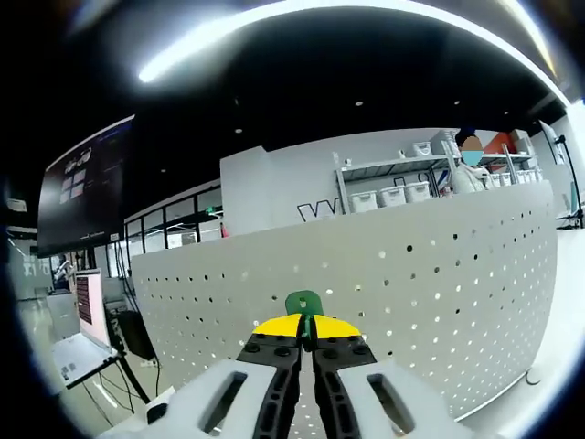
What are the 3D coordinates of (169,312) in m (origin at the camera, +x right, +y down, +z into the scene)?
(-0.186, 0.121, 0.199)

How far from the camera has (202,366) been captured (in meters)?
0.186

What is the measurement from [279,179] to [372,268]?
2.755 meters

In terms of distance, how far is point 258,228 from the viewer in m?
2.652

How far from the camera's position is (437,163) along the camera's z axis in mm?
2202

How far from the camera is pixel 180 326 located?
7.65 inches

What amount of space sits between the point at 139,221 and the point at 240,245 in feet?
18.249

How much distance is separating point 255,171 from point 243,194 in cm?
38.9

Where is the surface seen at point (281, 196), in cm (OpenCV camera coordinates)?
(-31.6, -41.1, 275.9)

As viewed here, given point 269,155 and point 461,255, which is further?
point 269,155

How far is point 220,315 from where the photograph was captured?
0.594ft

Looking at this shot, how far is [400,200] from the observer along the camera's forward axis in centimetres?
200.5

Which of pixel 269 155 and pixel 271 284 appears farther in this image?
pixel 269 155

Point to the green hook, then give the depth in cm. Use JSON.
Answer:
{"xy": [303, 303], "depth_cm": 12.3}

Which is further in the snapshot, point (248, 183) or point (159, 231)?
point (159, 231)

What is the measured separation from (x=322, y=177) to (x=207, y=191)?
2.333 m

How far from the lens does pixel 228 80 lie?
4.944 ft

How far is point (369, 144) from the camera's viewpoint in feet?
8.614

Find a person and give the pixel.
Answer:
[470,165]

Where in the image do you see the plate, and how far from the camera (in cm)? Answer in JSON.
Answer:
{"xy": [430, 293], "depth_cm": 14.2}
